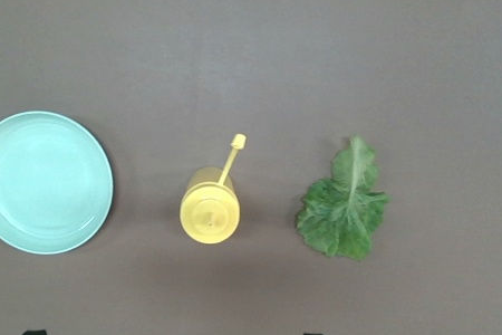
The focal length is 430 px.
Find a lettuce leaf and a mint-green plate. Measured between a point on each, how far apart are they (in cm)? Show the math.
Lettuce leaf: pixel (340, 216), depth ~ 59.1 cm
Mint-green plate: pixel (40, 171), depth ~ 60.4 cm
Difference across the image ~ 42.1 cm
Depth difference = 60.4 - 59.1 = 1.3 cm
Straight-line distance = sqrt(difference across the image**2 + depth difference**2) = sqrt(42.1**2 + 1.3**2) = 42.1 cm
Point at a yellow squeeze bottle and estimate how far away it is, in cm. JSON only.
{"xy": [209, 204], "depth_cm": 43.8}
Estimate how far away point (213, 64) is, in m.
0.582
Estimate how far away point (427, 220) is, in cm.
60.7
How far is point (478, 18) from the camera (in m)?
0.562
